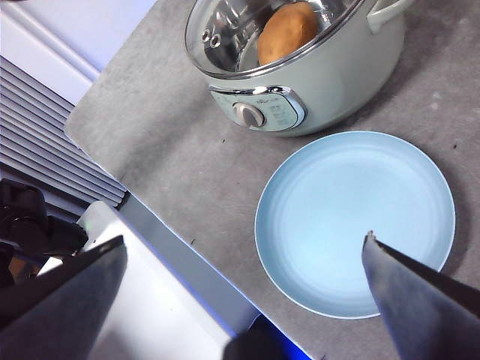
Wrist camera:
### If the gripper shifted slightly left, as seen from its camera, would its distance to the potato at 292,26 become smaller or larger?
larger

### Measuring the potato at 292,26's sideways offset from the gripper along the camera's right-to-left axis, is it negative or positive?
negative

